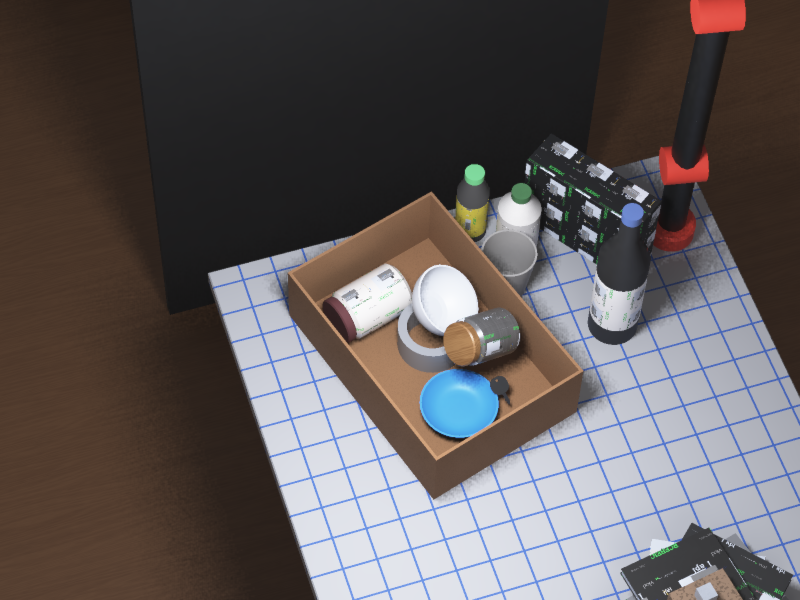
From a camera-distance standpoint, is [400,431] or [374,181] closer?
[400,431]

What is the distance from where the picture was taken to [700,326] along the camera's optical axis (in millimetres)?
3556

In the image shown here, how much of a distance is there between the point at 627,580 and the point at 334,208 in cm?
116.7

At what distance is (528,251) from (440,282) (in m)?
0.148

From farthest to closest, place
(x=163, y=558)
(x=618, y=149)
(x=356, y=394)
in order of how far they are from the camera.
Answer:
(x=618, y=149)
(x=163, y=558)
(x=356, y=394)

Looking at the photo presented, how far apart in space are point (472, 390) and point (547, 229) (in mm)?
313

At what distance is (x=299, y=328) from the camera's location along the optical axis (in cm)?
354.0

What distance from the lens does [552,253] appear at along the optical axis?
3.622 m

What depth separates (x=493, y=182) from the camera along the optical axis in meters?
4.290

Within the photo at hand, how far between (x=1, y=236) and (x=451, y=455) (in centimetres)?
140.7

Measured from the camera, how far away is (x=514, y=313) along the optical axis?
347.7 centimetres

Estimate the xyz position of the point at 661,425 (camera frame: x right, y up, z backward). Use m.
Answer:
(0.387, -0.186, -3.463)

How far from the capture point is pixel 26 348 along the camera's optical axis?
426.9 cm

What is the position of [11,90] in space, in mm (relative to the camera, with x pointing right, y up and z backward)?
(-761, 410, -4581)

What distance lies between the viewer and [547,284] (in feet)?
11.782

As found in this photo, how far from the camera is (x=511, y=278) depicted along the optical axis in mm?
3490

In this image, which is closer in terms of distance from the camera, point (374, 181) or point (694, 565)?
point (694, 565)

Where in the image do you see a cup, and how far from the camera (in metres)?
[512,256], 3.570 metres
